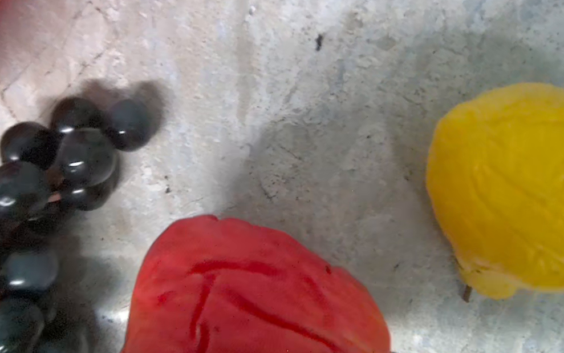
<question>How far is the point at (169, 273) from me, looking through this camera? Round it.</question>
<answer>The point at (169, 273) sits about 9 centimeters away.</answer>
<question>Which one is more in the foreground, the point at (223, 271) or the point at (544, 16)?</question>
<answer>The point at (223, 271), it seems.</answer>
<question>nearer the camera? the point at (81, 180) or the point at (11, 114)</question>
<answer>Pretty sure it's the point at (81, 180).</answer>
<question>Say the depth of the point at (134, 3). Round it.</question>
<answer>Around 14 centimeters.</answer>
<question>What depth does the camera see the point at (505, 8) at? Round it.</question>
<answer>That's 13 centimeters.</answer>
